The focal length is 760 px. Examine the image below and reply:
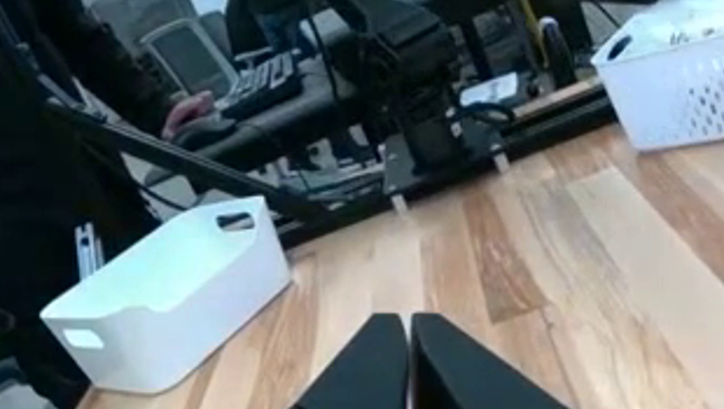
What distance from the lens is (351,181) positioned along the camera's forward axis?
0.841m

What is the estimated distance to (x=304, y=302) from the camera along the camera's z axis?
647mm

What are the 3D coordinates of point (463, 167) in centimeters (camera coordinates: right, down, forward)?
(9.8, -3.6, 74.2)

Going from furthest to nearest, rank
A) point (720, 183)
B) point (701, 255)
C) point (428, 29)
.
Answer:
point (428, 29) > point (720, 183) > point (701, 255)

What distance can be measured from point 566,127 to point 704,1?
161 mm

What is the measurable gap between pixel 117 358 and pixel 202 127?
24.82 inches

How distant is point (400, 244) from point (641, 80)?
23.8cm

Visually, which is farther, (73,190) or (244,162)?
(244,162)

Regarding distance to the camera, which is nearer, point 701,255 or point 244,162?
point 701,255

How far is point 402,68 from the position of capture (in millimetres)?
712

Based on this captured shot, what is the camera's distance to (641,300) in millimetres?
445

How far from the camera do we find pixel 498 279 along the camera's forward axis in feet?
1.766

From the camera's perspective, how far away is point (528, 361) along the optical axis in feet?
1.424

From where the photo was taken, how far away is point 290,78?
1.240 m

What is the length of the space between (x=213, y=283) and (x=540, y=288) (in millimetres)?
270

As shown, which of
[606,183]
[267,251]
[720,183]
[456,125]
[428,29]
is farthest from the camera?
[456,125]

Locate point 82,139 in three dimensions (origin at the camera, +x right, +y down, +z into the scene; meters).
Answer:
(-0.285, -0.067, 0.766)

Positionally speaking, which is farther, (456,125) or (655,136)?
(456,125)

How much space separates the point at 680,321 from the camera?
41.1 cm

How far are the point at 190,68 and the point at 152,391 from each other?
2.845 m

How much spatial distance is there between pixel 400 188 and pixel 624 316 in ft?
1.112

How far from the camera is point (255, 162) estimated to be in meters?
1.150

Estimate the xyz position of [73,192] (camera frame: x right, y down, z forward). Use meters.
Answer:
(-0.300, -0.012, 0.779)
